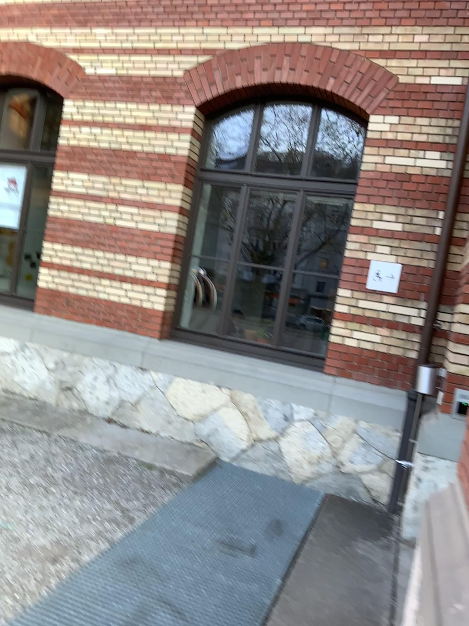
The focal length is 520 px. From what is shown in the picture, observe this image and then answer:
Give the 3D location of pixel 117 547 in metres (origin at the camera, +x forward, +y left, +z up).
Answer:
(3.08, 0.69, -1.43)

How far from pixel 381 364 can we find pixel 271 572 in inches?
82.7

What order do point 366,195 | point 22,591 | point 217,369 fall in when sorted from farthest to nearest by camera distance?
1. point 217,369
2. point 366,195
3. point 22,591

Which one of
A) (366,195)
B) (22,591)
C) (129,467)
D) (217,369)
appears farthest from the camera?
(217,369)

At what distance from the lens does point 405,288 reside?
4453 mm

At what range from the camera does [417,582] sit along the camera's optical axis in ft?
6.34

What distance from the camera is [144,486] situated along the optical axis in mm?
4008

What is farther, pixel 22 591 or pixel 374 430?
pixel 374 430

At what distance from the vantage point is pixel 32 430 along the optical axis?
4.67 m

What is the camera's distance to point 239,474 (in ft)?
15.2

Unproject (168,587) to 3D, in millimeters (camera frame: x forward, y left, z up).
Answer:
(2785, 349, -1505)

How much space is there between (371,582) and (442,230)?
109 inches

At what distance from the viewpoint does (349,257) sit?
4641mm

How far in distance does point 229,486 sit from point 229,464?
1.64 ft

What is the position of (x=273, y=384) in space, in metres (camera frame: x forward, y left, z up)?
(4.74, -0.36, -0.71)

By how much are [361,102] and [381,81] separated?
9.3 inches

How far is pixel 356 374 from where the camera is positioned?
15.1 feet

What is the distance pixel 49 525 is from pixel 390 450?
2746 mm

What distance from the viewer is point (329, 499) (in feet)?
14.2

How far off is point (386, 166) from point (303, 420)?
7.75 ft

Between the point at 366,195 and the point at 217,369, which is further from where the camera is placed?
the point at 217,369

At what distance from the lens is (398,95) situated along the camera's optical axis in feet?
14.9

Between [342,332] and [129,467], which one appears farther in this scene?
[342,332]
